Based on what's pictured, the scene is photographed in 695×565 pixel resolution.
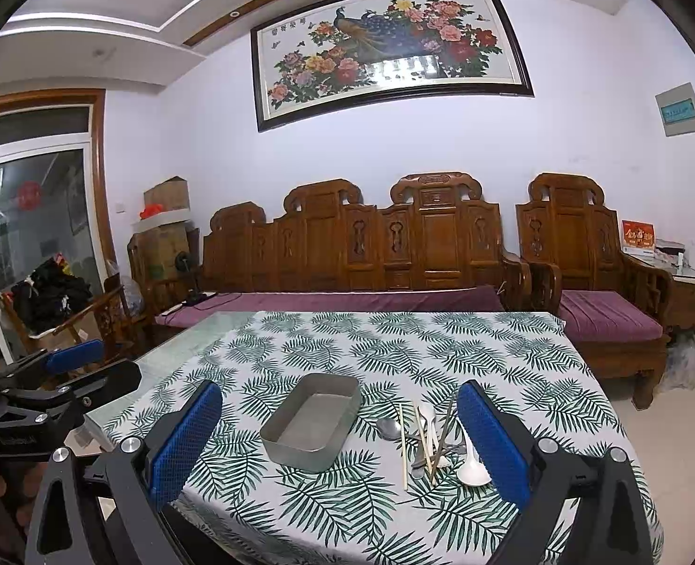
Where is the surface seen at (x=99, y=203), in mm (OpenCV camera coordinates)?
(-1973, -686, 1627)

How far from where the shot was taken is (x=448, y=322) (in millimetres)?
860

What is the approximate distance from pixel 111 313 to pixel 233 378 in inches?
37.12

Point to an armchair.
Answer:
(591,287)

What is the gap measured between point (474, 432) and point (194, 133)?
8.742ft

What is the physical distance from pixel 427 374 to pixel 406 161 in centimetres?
132.6

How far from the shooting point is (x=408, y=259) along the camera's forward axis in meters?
1.597

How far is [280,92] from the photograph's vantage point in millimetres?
1666

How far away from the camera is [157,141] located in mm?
2067

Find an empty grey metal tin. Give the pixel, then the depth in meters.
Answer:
(313,421), 0.500 meters

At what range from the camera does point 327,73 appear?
1538 millimetres

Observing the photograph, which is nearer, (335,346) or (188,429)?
(188,429)

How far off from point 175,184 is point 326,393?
89.21 inches

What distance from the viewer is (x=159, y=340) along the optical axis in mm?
1658

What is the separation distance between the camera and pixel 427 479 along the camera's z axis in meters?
0.341

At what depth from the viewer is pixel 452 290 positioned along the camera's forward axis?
1471 mm

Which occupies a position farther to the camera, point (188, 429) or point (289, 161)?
point (289, 161)

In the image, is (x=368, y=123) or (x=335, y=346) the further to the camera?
(x=368, y=123)

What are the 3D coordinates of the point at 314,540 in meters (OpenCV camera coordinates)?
(-0.040, 0.325, 0.257)
